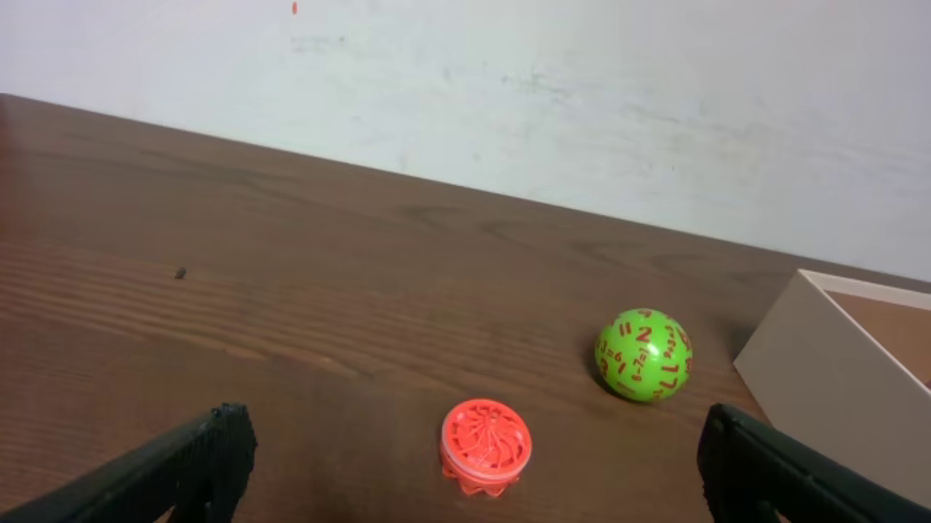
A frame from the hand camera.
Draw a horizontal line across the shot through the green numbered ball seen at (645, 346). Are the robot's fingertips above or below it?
below

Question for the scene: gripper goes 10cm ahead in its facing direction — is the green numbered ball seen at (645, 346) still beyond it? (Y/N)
Y

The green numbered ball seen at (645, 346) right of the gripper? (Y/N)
Y

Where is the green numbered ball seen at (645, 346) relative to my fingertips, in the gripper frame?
right 11.8cm, down 11.7cm, forward 18.9cm

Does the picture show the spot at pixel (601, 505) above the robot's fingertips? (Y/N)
N

